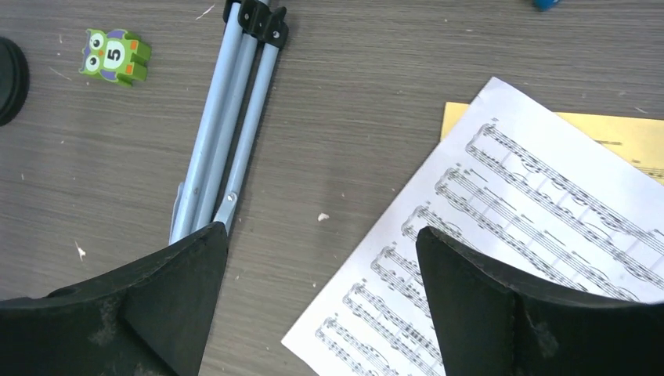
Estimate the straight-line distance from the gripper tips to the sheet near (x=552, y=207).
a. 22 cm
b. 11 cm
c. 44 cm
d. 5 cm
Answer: a
